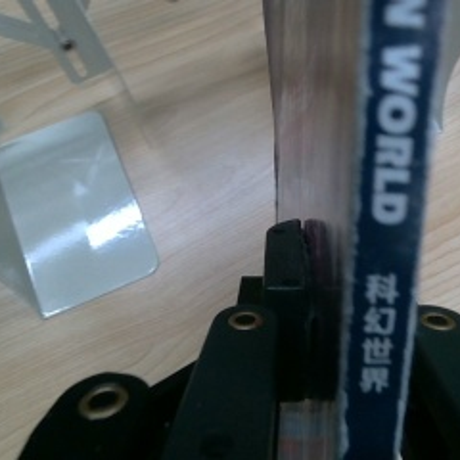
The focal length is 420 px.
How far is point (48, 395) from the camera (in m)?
0.267
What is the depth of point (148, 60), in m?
0.332
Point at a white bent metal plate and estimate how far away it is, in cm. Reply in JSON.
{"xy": [85, 240], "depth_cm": 29.2}
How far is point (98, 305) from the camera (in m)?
0.282
